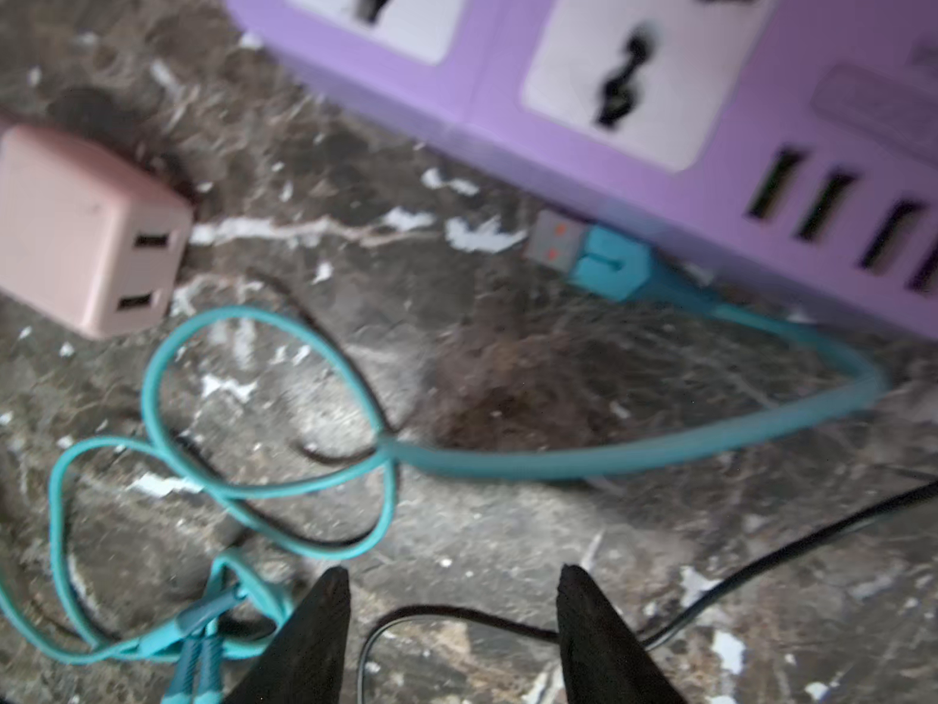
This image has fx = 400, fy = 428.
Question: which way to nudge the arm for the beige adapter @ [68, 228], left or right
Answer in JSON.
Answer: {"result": "left"}

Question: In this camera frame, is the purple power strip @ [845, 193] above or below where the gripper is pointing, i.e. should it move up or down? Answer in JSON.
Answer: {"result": "up"}

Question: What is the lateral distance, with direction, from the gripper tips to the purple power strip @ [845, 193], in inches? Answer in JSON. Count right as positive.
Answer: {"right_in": 2.8}

